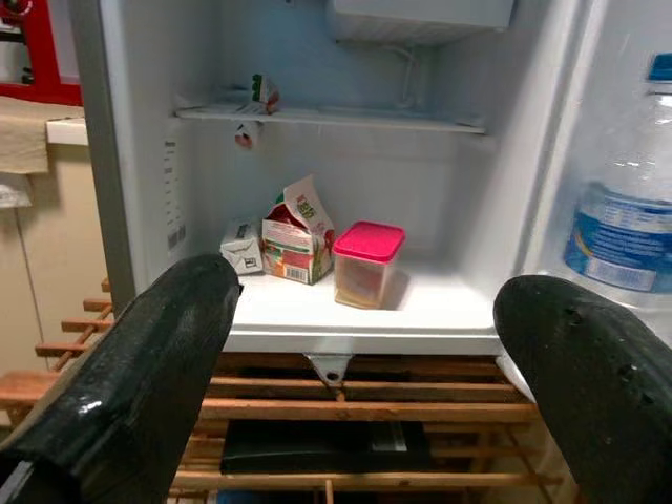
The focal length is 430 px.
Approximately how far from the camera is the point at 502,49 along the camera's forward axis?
41.6cm

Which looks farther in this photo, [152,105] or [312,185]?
[312,185]

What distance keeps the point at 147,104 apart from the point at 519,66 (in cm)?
33.6

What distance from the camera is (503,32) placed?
413 millimetres

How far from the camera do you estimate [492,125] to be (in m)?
0.436

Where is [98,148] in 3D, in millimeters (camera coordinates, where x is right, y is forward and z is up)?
(-192, 346, 80)

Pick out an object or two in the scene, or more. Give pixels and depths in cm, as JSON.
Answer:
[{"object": "smaller box", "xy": [243, 247], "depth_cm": 48.9}, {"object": "pink-lidded tub", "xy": [366, 264], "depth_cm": 43.7}, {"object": "small carton", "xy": [296, 245], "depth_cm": 47.9}]

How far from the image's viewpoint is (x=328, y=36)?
58.9 centimetres

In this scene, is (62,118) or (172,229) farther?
(62,118)

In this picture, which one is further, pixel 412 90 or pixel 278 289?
pixel 412 90

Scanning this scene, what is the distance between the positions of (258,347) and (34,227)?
642 millimetres

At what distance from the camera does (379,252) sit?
0.436 meters

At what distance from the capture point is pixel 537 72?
0.359 meters

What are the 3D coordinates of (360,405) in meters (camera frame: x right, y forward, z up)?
(0.025, 0.392, -0.147)

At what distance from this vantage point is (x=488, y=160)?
44.7cm

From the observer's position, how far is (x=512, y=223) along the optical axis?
1.316ft

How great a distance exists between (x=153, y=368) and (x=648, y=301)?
0.266 meters
